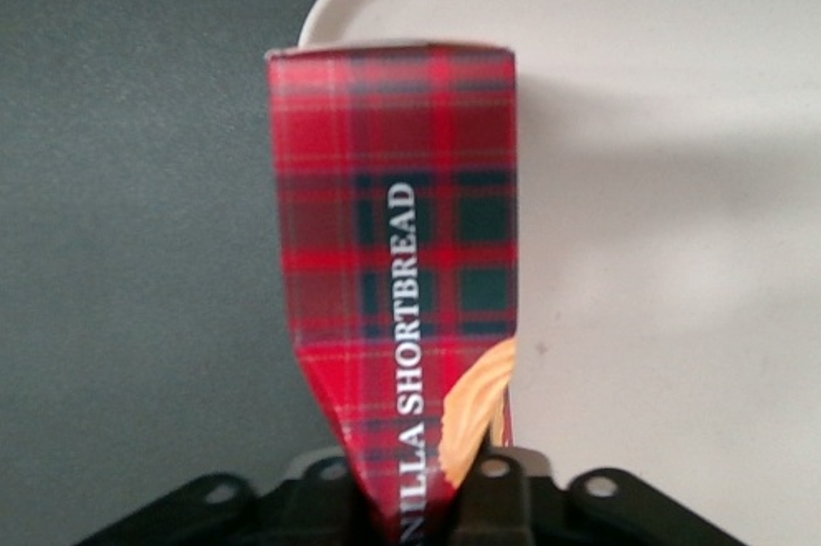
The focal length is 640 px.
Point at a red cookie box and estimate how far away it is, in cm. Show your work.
Location: (393, 232)
Edge pixels: (288, 323), (515, 314)
Span in pixels = √((515 - 288)² + (323 - 314)²) = 227 px
Physical span ≈ 3.8 cm
Depth = focal length · physical span / span in pixels = 640 · 3.8 / 227 = 10.7 cm
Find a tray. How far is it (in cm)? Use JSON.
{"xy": [732, 133], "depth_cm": 21.1}
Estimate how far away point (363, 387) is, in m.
0.111
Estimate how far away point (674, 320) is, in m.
0.217
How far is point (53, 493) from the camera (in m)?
0.210
